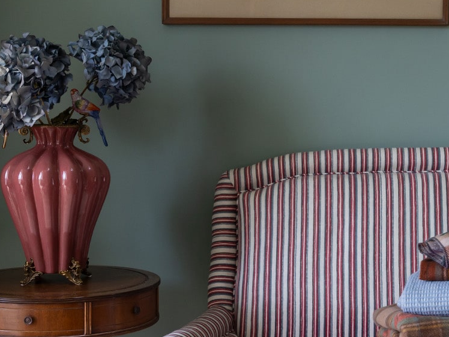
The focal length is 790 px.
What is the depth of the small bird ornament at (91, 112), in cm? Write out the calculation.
Endpoints: (71, 89), (107, 146)
Physical size ≈ 17.1 cm
Apparent size = √((107 - 71)² + (146 - 89)²) = 67 px
Distance = focal length · physical size / apparent size = 790 · 17.1 / 67 = 201.6 cm
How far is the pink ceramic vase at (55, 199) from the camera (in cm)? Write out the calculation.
Endpoints: (56, 125), (56, 273)
Physical size ≈ 36.6 cm
Apparent size = 273 - 125 = 148 px
Distance = focal length · physical size / apparent size = 790 · 36.6 / 148 = 195.4 cm
